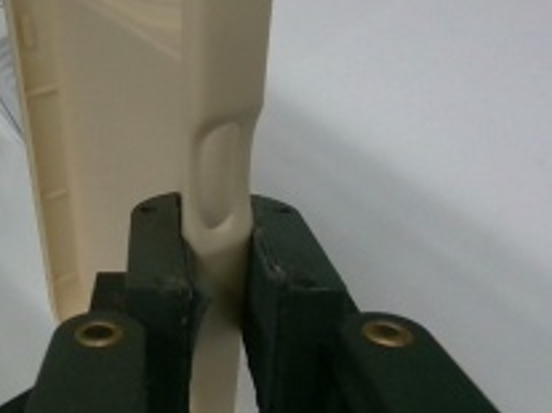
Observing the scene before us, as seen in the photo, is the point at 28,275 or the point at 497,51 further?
the point at 497,51

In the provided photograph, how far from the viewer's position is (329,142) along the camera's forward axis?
24.5 centimetres

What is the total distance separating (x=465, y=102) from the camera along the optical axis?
0.826 feet

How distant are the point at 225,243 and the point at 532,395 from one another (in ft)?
0.436

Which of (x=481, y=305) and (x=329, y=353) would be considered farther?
(x=481, y=305)

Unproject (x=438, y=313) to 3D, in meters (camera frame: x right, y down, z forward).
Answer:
(0.050, 0.034, 0.199)

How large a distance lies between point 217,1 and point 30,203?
0.662 ft

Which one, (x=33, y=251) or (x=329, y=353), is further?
(x=33, y=251)

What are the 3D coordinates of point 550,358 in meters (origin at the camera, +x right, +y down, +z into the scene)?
(0.079, 0.045, 0.188)

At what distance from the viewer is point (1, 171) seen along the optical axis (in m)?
0.251

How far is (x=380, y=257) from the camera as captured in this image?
21.3cm

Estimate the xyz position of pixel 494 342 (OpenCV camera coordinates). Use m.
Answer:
(0.065, 0.041, 0.192)

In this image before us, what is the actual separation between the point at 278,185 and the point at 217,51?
167mm

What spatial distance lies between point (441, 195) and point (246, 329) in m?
0.150

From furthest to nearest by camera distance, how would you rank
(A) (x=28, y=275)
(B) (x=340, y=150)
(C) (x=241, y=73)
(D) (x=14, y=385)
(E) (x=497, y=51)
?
(E) (x=497, y=51)
(B) (x=340, y=150)
(A) (x=28, y=275)
(D) (x=14, y=385)
(C) (x=241, y=73)

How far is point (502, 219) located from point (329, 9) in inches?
5.46

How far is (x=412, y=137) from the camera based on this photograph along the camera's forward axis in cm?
24.4

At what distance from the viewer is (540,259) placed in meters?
0.208

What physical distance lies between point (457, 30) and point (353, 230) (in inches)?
4.62

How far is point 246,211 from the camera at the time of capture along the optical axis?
88mm

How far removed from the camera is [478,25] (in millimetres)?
279

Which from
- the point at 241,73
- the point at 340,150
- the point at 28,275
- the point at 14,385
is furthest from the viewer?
the point at 340,150

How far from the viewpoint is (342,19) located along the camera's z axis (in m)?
0.291
